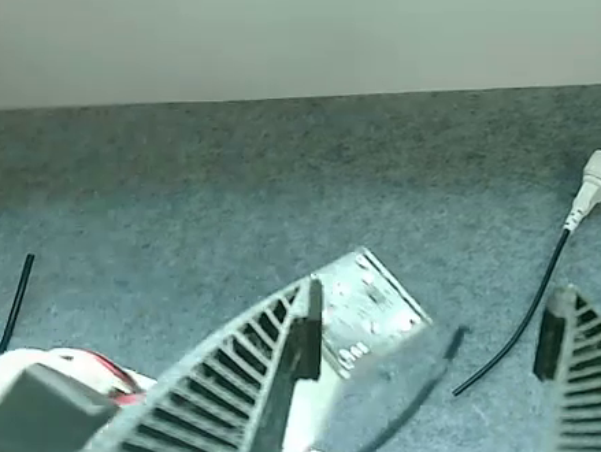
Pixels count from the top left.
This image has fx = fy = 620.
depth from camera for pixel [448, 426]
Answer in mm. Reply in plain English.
Depth: 364 millimeters.

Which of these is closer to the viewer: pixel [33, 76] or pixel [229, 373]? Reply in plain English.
Pretty sure it's pixel [229, 373].

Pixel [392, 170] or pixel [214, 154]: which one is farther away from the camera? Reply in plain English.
Pixel [214, 154], it's more distant.

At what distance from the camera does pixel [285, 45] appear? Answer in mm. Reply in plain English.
It's about 502 millimeters away.

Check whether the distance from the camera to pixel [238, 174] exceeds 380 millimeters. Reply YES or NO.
YES.

